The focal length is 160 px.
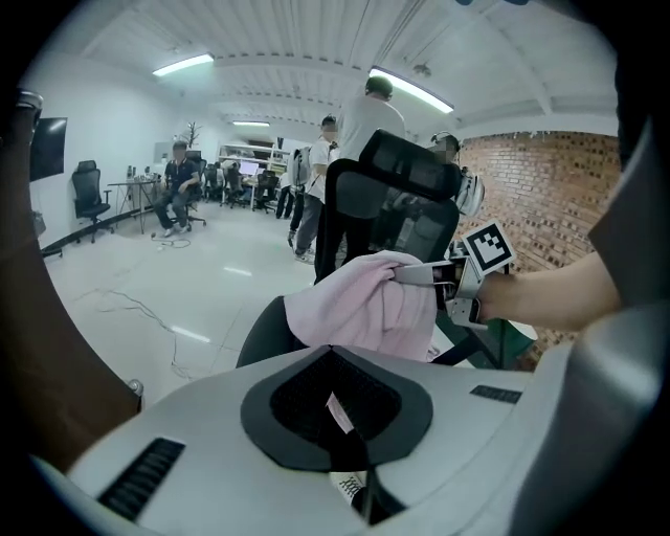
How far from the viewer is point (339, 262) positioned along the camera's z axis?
1.709ft

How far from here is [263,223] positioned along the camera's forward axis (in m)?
3.170

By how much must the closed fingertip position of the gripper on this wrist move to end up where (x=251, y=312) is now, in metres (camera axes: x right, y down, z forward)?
(-0.626, 0.306, 0.995)

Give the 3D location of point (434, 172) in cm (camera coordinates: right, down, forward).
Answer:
(35.5, -32.5, 45.0)

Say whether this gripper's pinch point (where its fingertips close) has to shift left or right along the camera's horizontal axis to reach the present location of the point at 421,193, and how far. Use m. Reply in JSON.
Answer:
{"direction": "right", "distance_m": 0.306}

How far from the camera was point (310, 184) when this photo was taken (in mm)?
1485

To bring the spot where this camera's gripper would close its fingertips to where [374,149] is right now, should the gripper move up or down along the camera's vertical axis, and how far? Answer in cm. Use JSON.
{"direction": "up", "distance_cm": 43.1}

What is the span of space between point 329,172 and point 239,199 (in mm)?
4719

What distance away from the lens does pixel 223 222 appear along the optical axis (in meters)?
2.662

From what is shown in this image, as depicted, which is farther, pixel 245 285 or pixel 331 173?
pixel 245 285

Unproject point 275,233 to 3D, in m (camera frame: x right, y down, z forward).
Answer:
(-1.044, -0.575, 2.776)

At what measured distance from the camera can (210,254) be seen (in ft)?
5.296

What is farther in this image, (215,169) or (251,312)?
(215,169)

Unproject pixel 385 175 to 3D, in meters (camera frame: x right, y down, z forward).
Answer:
(0.178, -0.304, 0.479)

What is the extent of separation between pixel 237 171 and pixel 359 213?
14.724 feet

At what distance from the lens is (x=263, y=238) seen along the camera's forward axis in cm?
245.4

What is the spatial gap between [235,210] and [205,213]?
773 mm

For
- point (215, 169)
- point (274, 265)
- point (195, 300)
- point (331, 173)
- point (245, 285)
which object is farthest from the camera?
point (215, 169)

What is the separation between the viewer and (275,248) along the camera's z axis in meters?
2.228

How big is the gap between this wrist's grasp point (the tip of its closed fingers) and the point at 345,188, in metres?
0.483

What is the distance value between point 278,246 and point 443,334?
2418 millimetres

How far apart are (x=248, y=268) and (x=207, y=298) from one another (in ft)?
1.938

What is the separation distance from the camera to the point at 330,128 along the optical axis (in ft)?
4.044

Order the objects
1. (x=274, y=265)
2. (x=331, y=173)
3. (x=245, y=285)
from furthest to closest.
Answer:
(x=274, y=265)
(x=245, y=285)
(x=331, y=173)

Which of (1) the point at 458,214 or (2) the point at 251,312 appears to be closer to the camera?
(1) the point at 458,214

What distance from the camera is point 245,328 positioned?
96.2cm

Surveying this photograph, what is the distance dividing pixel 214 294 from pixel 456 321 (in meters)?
1.515
